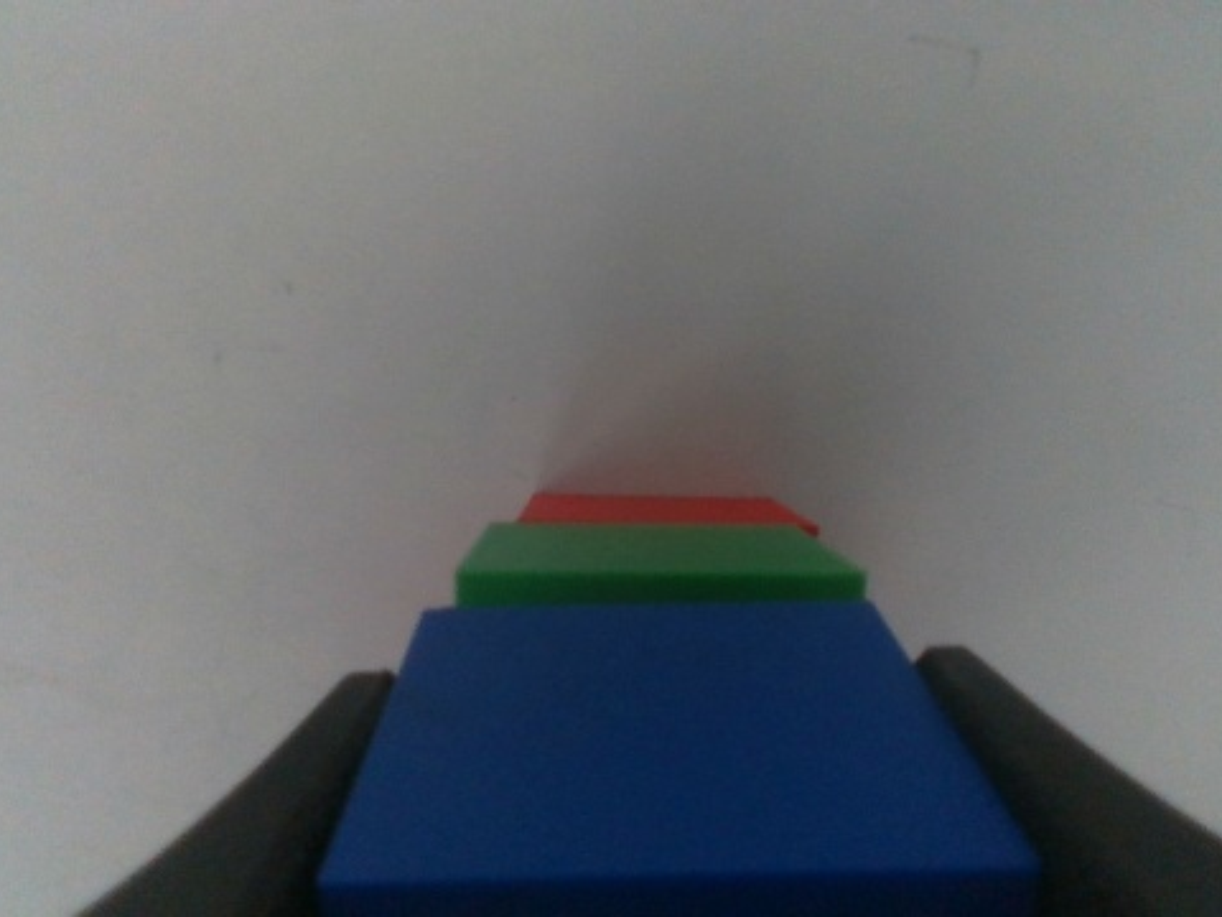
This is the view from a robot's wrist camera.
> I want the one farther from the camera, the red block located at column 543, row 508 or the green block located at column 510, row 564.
The red block
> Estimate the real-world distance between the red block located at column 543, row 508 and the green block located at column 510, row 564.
Approximately 0.034 meters
